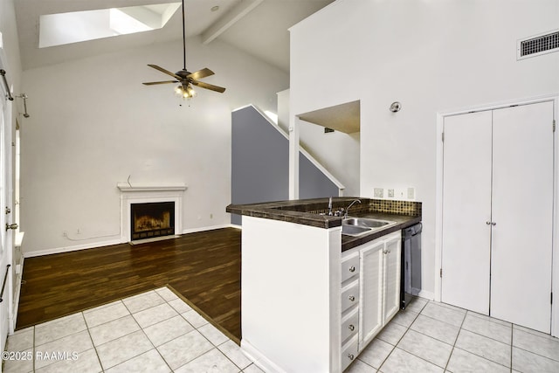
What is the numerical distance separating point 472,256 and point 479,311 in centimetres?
52

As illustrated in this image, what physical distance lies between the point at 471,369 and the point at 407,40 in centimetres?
308

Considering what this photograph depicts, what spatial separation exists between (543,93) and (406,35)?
141 centimetres

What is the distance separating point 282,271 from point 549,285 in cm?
231

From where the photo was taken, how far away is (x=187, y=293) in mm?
2836

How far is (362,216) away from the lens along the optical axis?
9.04 ft

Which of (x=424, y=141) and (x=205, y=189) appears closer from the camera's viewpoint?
(x=424, y=141)

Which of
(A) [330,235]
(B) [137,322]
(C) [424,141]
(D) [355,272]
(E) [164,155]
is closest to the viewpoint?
(A) [330,235]

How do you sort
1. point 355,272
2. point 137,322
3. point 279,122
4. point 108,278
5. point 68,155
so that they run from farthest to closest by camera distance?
point 279,122 → point 68,155 → point 108,278 → point 137,322 → point 355,272

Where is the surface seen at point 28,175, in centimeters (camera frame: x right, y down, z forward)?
(-406, -18, 402)

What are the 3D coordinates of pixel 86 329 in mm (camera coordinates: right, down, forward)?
(-1659, 1234, 2141)

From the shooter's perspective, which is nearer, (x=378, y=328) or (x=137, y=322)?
(x=378, y=328)

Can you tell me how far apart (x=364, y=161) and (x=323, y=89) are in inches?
47.5

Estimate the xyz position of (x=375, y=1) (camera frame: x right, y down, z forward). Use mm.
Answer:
(1157, -2239, 3006)

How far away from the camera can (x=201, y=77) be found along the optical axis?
134 inches

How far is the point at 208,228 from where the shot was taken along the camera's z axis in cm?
622

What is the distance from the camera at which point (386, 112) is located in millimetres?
2980

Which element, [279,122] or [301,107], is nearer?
[301,107]

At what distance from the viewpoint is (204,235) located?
5.69 metres

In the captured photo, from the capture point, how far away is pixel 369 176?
3164 millimetres

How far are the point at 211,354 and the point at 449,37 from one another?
3593 mm

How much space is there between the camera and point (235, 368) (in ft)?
5.62

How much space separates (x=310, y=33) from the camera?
371 centimetres
